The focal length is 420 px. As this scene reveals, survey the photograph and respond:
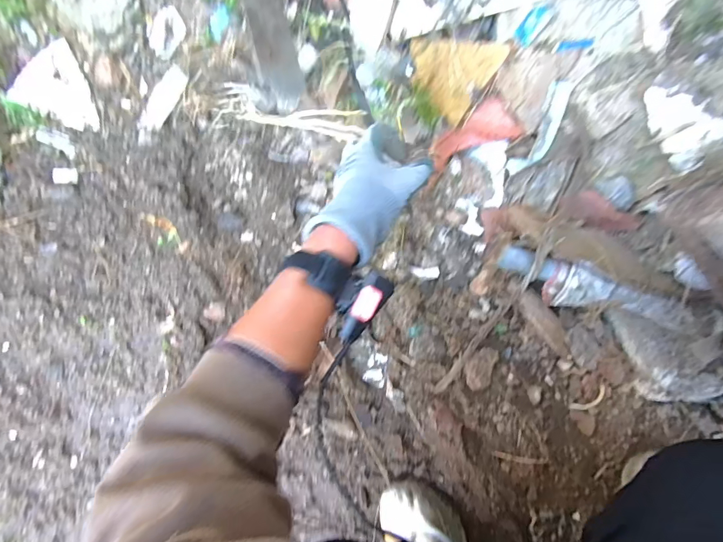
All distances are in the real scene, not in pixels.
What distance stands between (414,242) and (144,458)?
43.4 cm

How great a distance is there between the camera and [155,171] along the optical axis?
0.645 m

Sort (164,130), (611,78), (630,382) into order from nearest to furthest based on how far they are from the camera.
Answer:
(611,78), (630,382), (164,130)

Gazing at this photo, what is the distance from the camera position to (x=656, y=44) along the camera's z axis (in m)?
0.405

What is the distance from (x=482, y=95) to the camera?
53.2 cm

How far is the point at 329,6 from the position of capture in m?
0.624

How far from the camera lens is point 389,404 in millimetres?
591

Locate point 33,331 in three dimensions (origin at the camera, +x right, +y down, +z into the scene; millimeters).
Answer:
(-560, 103, 719)

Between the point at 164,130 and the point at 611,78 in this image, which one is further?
the point at 164,130

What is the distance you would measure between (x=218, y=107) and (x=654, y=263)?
1.916 ft

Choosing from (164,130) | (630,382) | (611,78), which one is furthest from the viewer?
(164,130)

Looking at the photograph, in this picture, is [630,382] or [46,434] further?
[46,434]

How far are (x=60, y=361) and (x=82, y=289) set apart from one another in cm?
12.8

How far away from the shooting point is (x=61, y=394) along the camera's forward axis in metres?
0.717

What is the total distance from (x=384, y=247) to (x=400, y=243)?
2.9 cm

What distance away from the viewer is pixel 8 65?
699mm

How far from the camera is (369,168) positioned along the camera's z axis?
0.414m

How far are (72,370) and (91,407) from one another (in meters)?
0.071

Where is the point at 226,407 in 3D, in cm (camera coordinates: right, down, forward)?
(-9.4, 9.5, 29.1)

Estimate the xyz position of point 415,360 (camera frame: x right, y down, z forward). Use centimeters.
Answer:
(7.4, 12.2, 57.6)

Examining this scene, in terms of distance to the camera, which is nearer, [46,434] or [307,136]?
[307,136]

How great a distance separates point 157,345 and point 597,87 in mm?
713

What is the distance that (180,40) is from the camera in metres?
0.643
